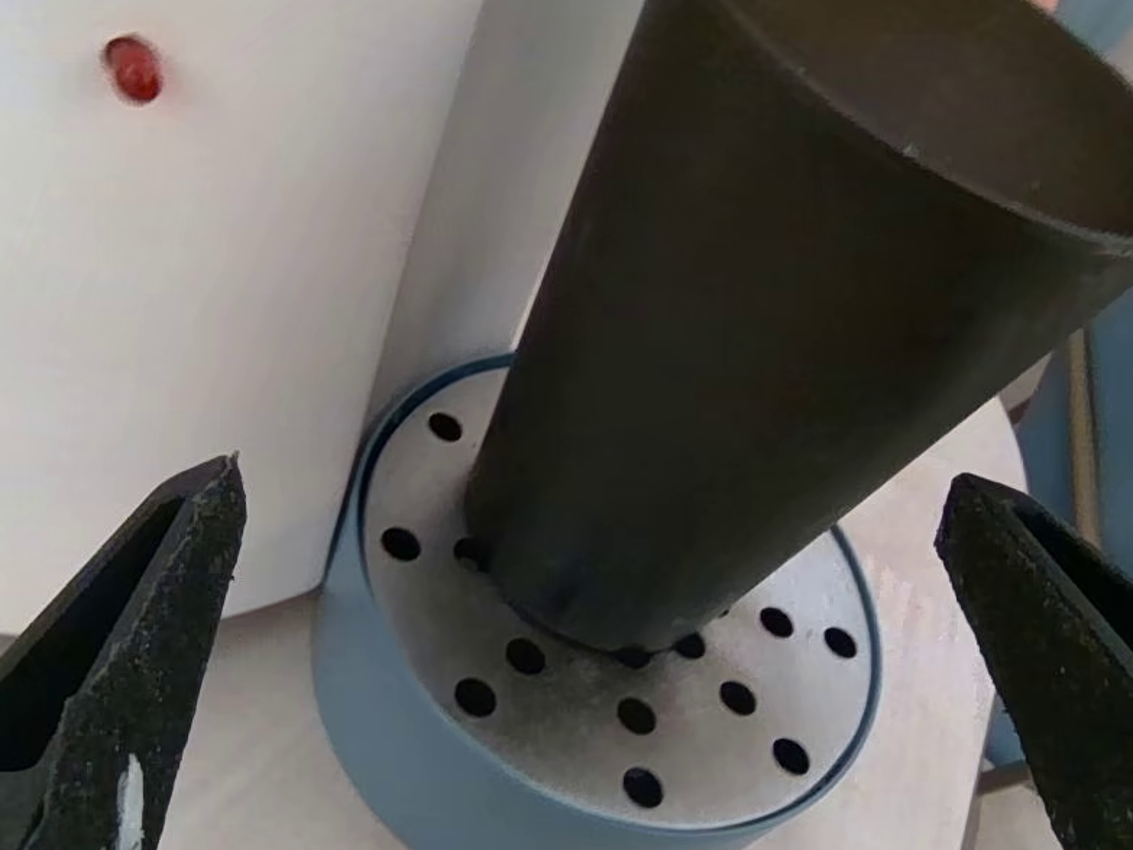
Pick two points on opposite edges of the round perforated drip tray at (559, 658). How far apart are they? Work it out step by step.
Physical size ≈ 10.6 cm
Opposite edges: (334, 541), (824, 797)
Size in pixels = √((824 - 334)² + (797 - 541)²) = 553 px
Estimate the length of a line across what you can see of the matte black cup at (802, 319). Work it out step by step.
Physical size ≈ 6.5 cm
Opposite edges: (615, 82), (913, 459)
Size in pixels = √((913 - 615)² + (459 - 82)²) = 481 px
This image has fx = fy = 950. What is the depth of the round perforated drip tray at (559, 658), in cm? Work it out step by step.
Distance = focal length × physical size / size in pixels = 950 × 10.6 / 553 = 18.2 cm
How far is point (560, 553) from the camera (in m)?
0.168
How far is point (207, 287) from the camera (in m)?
0.128
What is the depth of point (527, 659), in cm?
18.3
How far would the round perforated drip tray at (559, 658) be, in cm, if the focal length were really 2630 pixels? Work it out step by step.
Distance = focal length × physical size / size in pixels = 2630 × 10.6 / 553 = 50.4 cm
